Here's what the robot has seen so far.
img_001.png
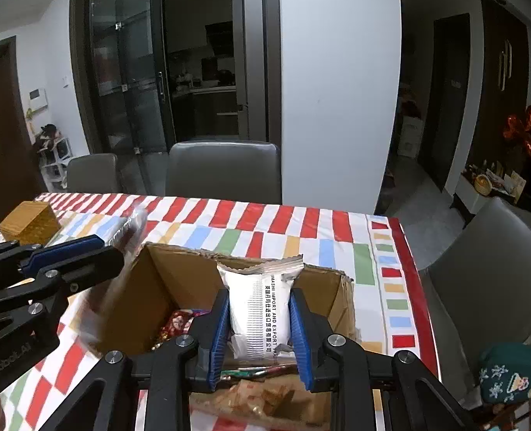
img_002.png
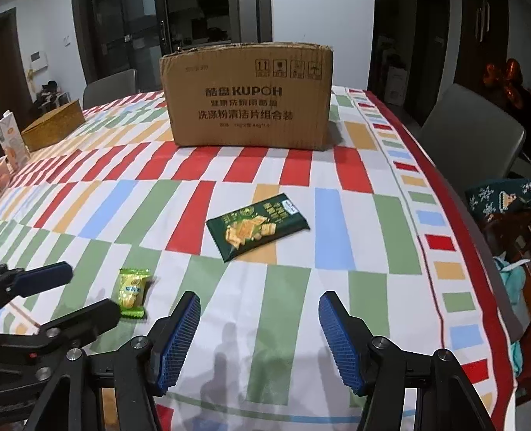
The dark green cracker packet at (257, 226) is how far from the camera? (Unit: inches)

The camera is separated from the dark green cracker packet at (257, 226) by 9 inches.

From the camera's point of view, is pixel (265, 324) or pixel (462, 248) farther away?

In this photo, of pixel (462, 248) and pixel (265, 324), the more distant one is pixel (462, 248).

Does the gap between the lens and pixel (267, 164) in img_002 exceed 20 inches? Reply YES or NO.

NO

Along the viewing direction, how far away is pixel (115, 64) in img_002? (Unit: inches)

From where the picture was taken, pixel (115, 64) in img_002 is about 54 inches away.

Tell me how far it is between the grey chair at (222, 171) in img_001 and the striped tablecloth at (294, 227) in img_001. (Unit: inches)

Measured in 3D, the distance from the grey chair at (222, 171) in img_001 to the striped tablecloth at (294, 227) in img_001 is 12 inches.

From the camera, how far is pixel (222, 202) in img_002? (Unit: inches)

Looking through the camera, pixel (222, 202) in img_002 is about 10 inches away.

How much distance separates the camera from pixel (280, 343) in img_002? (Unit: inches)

Along the camera's viewing axis, pixel (280, 343) in img_002 is 6 inches out.

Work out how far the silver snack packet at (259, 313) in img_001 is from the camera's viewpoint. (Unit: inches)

The silver snack packet at (259, 313) in img_001 is at a depth of 4 inches.

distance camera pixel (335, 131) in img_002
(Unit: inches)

Looking through the camera, pixel (335, 131) in img_002 is about 15 inches away.

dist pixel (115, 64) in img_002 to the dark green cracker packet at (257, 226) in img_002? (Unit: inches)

The estimated distance from the dark green cracker packet at (257, 226) in img_002 to pixel (115, 64) in img_002 is 83 inches.

